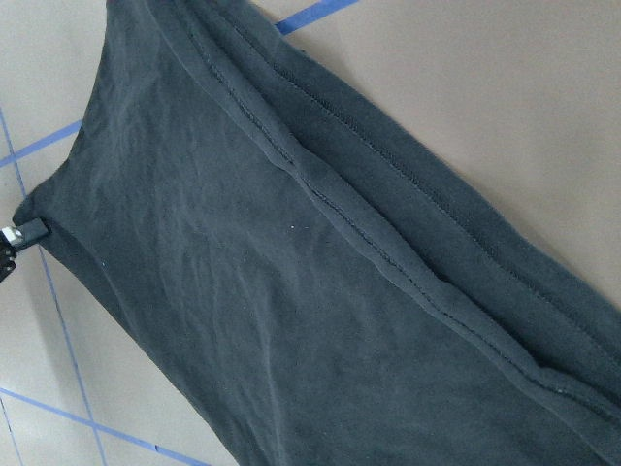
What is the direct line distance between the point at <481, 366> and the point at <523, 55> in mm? Roughly 173 mm in a straight line.
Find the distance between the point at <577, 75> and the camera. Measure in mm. About 216 mm.
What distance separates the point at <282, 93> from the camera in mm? Maybe 309 mm.
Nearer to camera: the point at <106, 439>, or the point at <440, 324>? The point at <440, 324>, it seems.
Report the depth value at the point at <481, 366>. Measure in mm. About 265 mm.
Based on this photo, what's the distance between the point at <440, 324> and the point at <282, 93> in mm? approx 184 mm
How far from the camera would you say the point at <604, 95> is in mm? Approximately 212 mm.
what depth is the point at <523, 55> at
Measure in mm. Depth: 227 mm.
